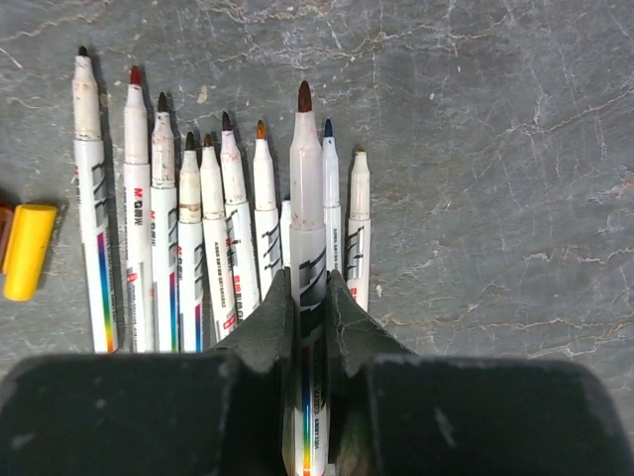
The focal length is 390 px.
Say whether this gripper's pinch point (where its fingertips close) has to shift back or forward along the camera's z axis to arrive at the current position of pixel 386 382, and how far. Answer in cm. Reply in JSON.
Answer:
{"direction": "back", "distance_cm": 11.2}

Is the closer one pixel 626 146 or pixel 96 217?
pixel 96 217

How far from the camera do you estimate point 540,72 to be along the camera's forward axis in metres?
0.169

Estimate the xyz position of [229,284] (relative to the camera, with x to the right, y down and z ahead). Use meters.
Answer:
(-0.038, 0.020, 0.170)

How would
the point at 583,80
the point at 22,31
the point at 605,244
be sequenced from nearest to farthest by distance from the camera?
the point at 22,31 < the point at 583,80 < the point at 605,244

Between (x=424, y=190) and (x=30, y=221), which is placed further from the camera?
(x=424, y=190)

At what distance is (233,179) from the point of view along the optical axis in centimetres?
15.6

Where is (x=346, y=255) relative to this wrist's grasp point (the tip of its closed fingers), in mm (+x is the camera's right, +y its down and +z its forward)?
(15, -10, 26)

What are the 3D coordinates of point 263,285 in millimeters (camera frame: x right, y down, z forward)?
(-24, 20, 172)

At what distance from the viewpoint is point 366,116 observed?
164mm

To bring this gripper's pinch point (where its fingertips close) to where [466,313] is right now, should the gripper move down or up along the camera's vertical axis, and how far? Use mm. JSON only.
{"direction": "down", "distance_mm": 23}

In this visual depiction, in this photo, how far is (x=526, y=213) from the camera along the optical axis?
0.624 ft

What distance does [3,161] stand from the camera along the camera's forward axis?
0.149 metres

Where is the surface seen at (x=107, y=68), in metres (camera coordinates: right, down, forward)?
(-0.079, -0.064, 0.144)

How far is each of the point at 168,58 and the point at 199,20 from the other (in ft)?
0.060

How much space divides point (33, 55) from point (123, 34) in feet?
0.108

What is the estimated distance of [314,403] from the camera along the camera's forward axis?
12.1 cm

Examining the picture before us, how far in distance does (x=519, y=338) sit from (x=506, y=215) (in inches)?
2.92

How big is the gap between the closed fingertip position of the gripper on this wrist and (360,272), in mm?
34

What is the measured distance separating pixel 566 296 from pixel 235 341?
20.0 centimetres

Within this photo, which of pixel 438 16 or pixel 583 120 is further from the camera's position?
pixel 583 120

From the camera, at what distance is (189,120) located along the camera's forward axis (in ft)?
0.506

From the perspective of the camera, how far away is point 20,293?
15.6 cm

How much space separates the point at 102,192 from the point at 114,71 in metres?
0.046

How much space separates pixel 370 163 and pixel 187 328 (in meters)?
0.110

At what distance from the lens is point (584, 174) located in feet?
0.618

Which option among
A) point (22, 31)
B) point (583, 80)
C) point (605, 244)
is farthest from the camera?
point (605, 244)
